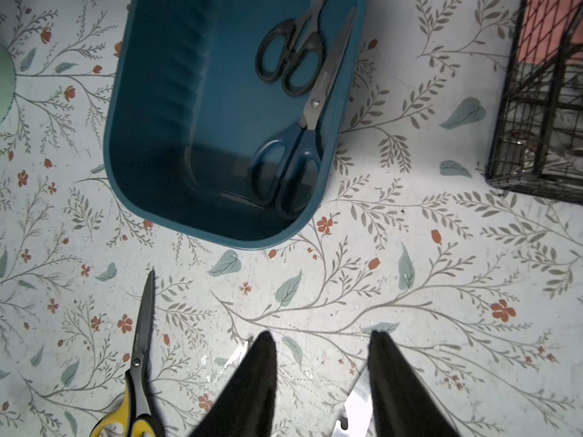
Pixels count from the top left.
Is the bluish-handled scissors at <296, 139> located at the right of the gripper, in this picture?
No
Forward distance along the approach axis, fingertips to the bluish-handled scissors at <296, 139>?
15.3 centimetres.
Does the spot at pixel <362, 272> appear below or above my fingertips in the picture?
The spot at pixel <362, 272> appears above the fingertips in the picture.
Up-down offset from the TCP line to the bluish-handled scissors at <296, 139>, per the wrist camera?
It's 2.6 centimetres up.
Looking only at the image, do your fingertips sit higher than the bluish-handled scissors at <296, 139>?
No.
